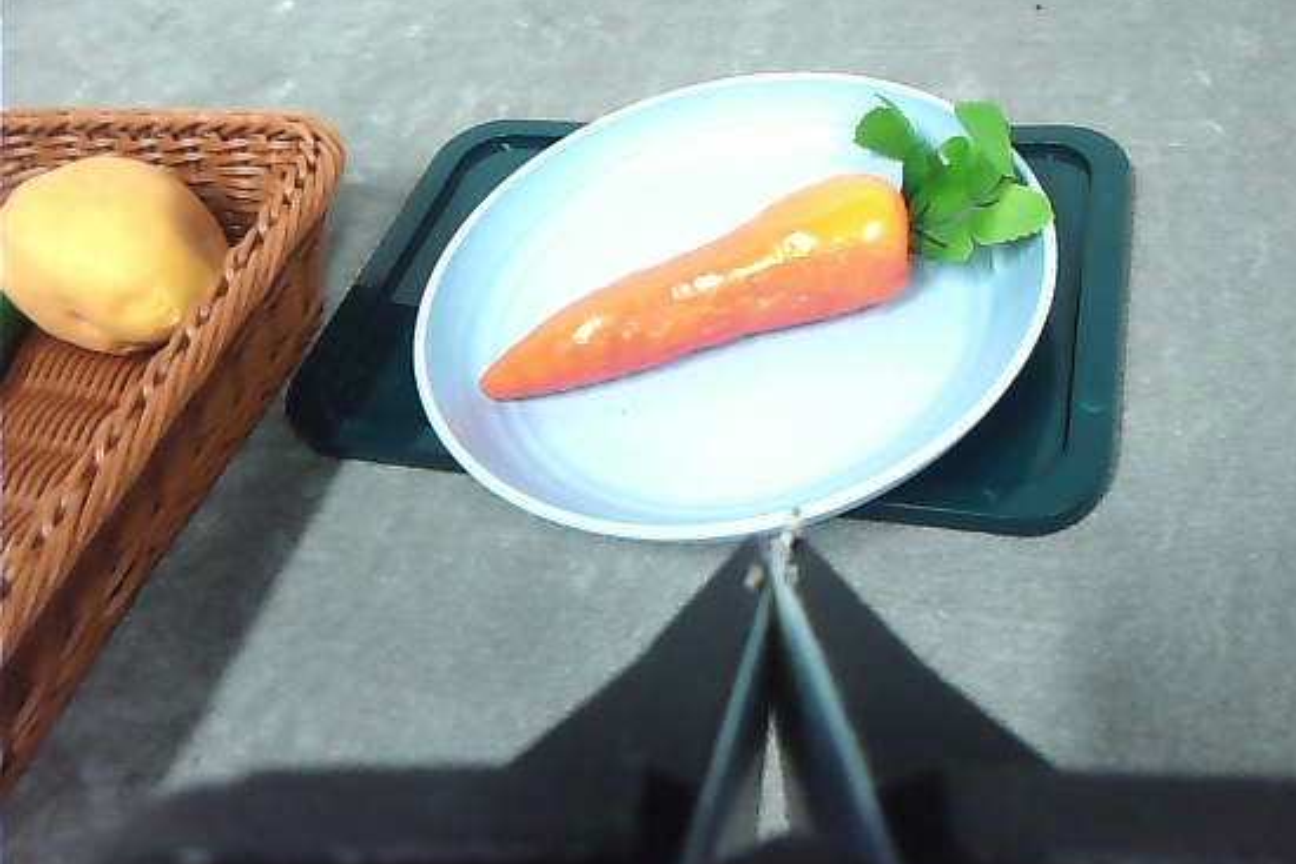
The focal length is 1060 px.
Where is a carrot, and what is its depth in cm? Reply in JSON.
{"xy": [705, 288], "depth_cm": 31.5}
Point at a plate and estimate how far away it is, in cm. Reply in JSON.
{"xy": [705, 448], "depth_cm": 31.2}
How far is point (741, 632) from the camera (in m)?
0.102
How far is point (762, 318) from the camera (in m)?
0.320
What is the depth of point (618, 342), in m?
0.317
